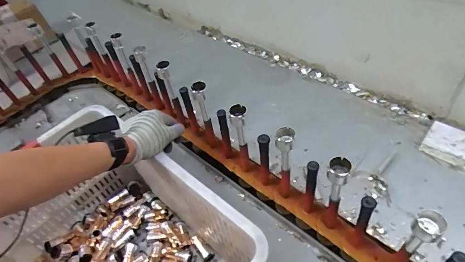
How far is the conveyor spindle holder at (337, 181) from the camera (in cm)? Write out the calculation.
Endpoints: (342, 157), (326, 226)
True span ≈ 11.6 cm
Span in pixels = sqrt((342 - 326)^2 + (226 - 157)^2) = 71 px
Focal length ≈ 320 px
Depth = focal length * true span / span in pixels = 320 * 11.6 / 71 = 52.3 cm
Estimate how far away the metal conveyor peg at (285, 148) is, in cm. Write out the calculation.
Endpoints: (288, 126), (282, 196)
True span ≈ 12.4 cm
Span in pixels = sqrt((288 - 282)^2 + (196 - 126)^2) = 70 px
Depth = focal length * true span / span in pixels = 320 * 12.4 / 70 = 56.7 cm
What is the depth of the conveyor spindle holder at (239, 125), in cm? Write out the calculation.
Endpoints: (239, 103), (244, 171)
True span ≈ 13.1 cm
Span in pixels = sqrt((244 - 239)^2 + (171 - 103)^2) = 68 px
Depth = focal length * true span / span in pixels = 320 * 13.1 / 68 = 61.6 cm
